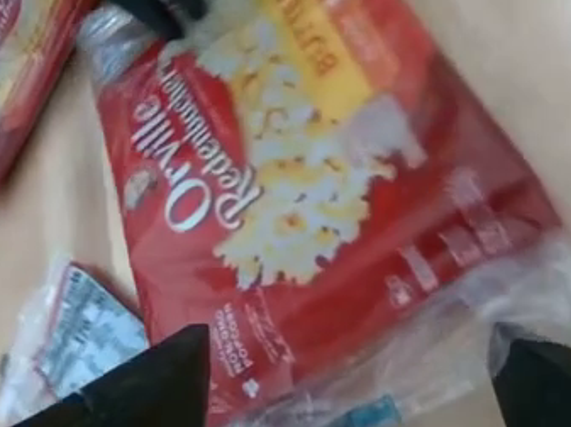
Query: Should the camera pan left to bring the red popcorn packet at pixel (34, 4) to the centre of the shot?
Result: yes
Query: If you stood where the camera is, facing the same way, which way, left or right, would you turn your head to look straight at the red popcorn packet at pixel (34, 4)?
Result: left
